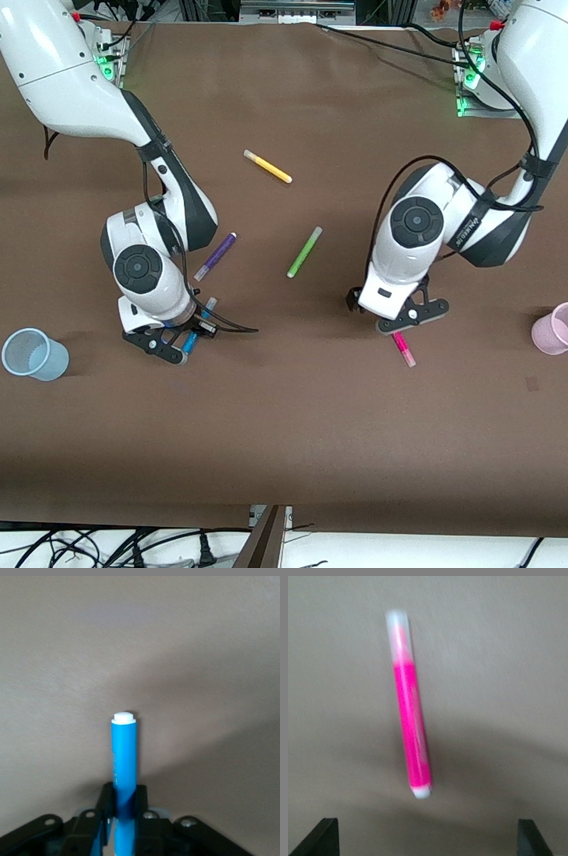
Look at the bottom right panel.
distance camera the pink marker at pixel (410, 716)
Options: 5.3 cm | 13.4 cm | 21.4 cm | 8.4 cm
21.4 cm
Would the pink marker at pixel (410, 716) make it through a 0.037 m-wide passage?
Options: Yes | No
Yes
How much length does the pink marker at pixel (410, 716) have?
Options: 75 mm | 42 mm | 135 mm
135 mm
